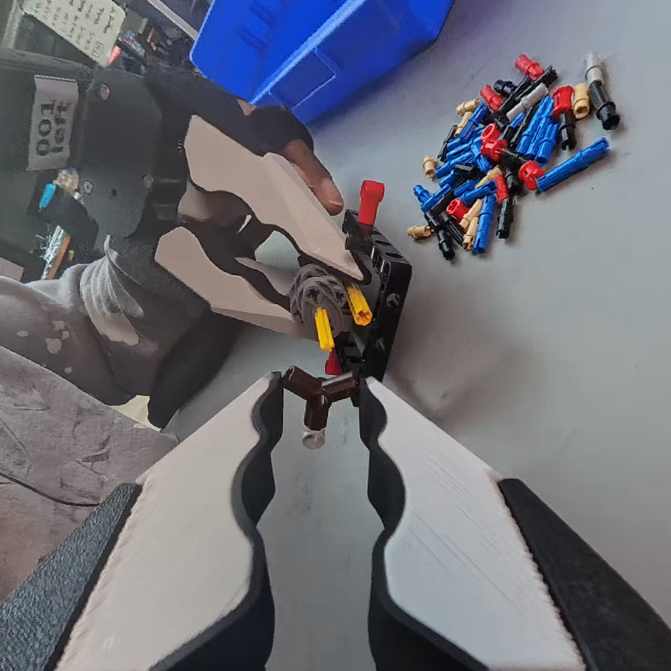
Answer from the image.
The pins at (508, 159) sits twenty-one centimetres from the camera.
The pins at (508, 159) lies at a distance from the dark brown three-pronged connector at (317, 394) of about thirteen centimetres.
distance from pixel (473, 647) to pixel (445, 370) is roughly fourteen centimetres
